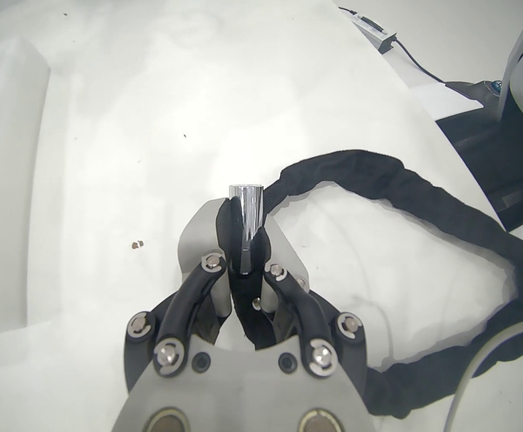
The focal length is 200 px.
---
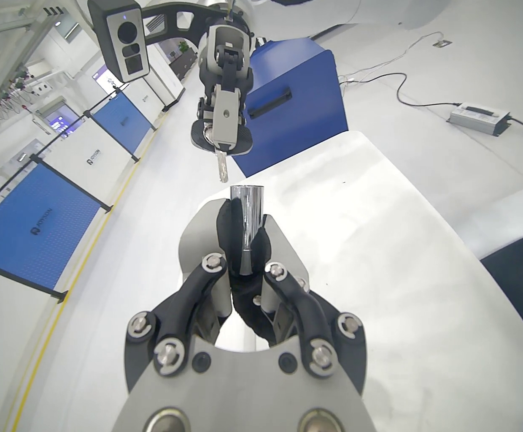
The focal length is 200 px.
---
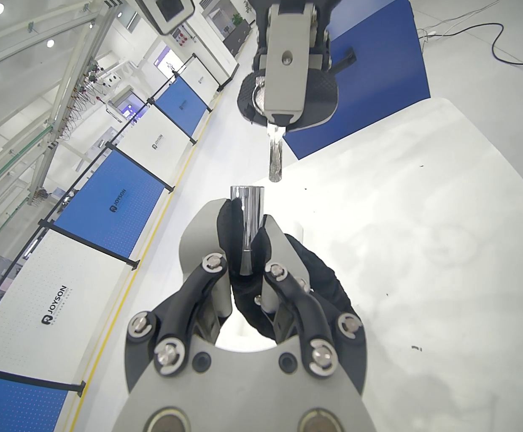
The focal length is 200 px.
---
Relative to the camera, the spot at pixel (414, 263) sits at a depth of 32.3 cm.
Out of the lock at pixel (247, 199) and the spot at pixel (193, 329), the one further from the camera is the lock at pixel (247, 199).
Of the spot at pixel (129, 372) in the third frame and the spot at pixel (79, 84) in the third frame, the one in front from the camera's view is the spot at pixel (129, 372) in the third frame.
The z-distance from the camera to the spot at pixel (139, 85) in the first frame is 20.4 cm.
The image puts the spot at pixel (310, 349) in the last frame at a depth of 6.0 cm.
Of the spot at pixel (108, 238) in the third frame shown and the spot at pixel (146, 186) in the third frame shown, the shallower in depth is the spot at pixel (108, 238) in the third frame shown.
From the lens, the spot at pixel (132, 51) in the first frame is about 22.2 cm away.
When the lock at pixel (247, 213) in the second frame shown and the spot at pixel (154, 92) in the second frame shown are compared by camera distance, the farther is the spot at pixel (154, 92) in the second frame shown.
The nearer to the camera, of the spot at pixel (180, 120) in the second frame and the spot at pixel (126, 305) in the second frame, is the spot at pixel (126, 305) in the second frame.
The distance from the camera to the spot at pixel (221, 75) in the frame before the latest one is 17.9 cm.
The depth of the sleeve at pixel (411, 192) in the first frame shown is 15.2 cm.
